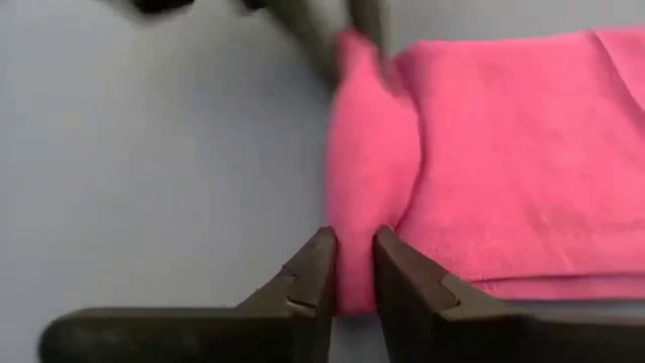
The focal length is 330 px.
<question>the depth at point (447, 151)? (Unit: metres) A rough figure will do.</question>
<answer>About 0.13 m from the camera.</answer>
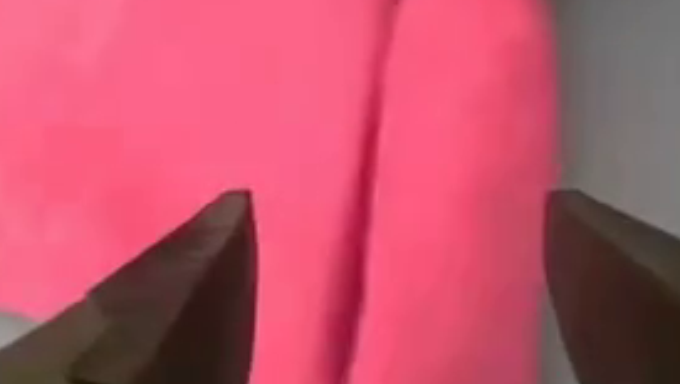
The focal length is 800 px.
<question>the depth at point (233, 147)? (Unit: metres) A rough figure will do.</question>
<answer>About 0.18 m from the camera.</answer>
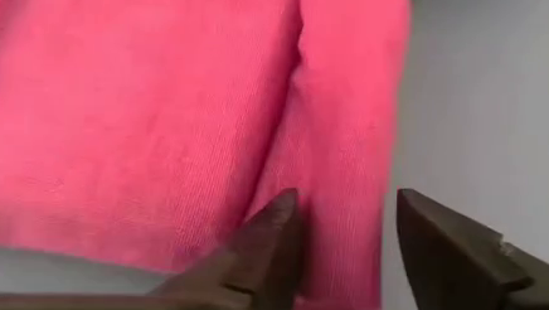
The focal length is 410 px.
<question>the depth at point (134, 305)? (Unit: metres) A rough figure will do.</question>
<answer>About 0.04 m from the camera.</answer>
